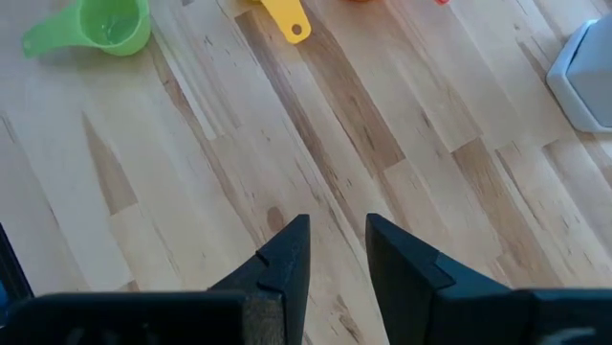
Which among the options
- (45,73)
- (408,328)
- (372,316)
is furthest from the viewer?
(45,73)

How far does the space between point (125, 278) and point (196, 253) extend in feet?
0.249

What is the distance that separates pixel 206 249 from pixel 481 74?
1.161 ft

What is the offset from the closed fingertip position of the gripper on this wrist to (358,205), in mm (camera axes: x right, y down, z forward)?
(37, 15, 218)

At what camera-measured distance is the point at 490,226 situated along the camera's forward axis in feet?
1.073

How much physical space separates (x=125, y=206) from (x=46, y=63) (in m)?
0.183

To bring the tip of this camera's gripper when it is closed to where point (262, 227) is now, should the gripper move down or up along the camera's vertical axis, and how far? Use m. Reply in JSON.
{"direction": "down", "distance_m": 0.037}

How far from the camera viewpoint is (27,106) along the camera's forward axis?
13.09 inches

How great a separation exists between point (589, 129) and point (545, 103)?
50 millimetres

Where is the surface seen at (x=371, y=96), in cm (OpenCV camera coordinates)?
(6.4, -8.5, 34.0)

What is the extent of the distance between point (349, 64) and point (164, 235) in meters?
0.268

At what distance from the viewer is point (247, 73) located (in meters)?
0.340

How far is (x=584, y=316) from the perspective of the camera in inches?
1.41

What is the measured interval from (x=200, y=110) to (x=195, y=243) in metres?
0.141

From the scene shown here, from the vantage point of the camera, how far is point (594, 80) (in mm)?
295

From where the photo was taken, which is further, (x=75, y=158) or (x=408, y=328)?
(x=75, y=158)

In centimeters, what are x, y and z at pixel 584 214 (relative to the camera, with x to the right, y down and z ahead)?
(29.1, 4.3, 32.9)

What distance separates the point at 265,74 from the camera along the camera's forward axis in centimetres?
34.1

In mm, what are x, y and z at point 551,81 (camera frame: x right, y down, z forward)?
(261, -101, 337)

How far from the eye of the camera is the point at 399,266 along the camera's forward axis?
0.075 metres

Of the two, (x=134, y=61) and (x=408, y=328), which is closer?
(x=408, y=328)

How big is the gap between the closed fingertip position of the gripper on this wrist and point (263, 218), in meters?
0.225

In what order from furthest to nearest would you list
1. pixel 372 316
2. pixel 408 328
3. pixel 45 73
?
pixel 45 73
pixel 372 316
pixel 408 328

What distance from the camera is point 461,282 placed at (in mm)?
61

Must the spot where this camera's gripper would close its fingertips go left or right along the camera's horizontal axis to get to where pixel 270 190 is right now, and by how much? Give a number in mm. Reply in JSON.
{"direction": "left", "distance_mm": 55}

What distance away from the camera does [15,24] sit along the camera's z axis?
0.342m

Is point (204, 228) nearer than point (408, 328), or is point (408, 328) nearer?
point (408, 328)
